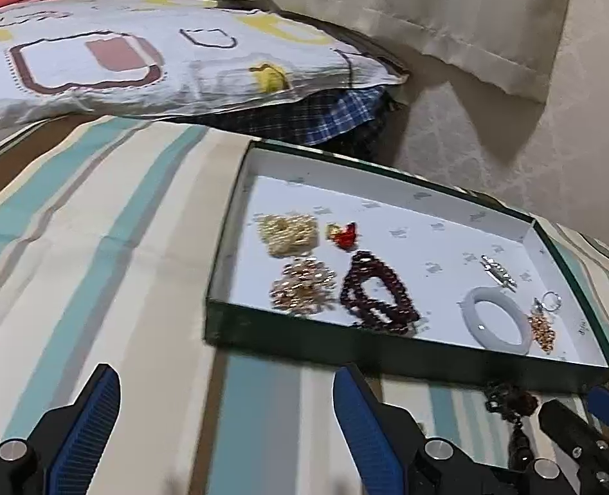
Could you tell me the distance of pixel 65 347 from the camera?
18.3cm

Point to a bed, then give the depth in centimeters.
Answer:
[35,69], 46.3 centimeters

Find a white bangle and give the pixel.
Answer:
[498, 317]

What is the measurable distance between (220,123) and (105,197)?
0.436 m

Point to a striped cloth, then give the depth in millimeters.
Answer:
[3, 308], 186 millimeters

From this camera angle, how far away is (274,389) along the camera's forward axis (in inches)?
8.01

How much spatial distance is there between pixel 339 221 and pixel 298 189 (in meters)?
0.055

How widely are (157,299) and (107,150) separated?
0.712 ft

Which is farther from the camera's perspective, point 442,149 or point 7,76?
point 442,149

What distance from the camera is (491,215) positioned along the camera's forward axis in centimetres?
40.7

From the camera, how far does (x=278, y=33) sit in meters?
0.900

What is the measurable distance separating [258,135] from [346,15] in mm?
474

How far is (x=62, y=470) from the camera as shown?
0.059 meters

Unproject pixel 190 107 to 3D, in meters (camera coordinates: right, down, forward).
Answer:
(-0.183, -0.237, 0.616)

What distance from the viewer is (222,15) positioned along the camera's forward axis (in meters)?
0.921

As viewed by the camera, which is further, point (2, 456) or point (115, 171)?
point (115, 171)

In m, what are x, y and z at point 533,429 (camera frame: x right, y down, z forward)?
(0.167, 0.120, 0.223)

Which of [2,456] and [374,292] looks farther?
[374,292]

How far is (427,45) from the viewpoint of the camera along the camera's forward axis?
905 mm

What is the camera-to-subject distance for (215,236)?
0.958 feet
